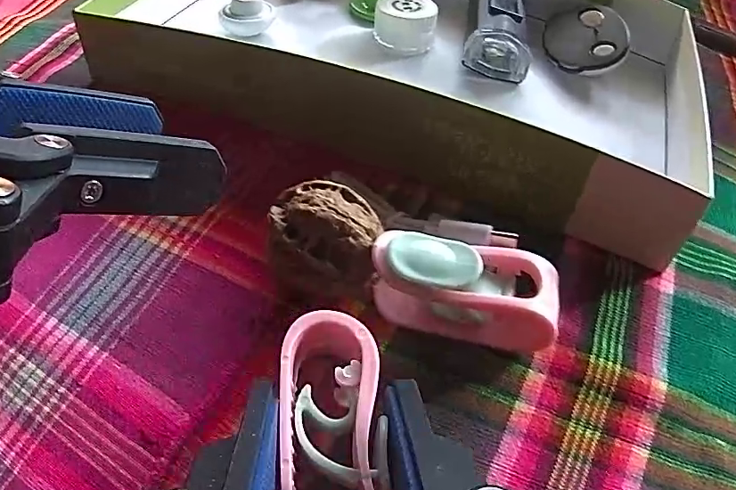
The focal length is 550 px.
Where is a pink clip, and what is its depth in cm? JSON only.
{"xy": [511, 323], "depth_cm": 12.5}
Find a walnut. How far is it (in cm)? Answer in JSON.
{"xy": [323, 231], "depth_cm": 13.0}
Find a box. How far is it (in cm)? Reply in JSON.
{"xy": [606, 159], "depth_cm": 13.4}
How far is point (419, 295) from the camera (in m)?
0.13
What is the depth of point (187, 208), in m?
0.13
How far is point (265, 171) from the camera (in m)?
0.18
